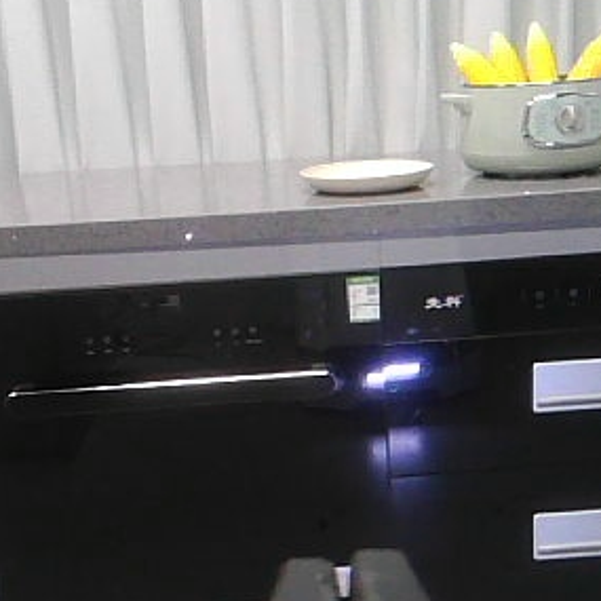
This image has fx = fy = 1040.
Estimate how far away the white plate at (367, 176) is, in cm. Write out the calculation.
True span ≈ 18.3 cm
Edges: (302, 176), (427, 176)
Span in pixels = 427 - 302 = 125 px
Depth = focal length · true span / span in pixels = 1040 · 18.3 / 125 = 152.3 cm
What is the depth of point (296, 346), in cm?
144.7
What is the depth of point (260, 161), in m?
1.988
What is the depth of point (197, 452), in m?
1.478
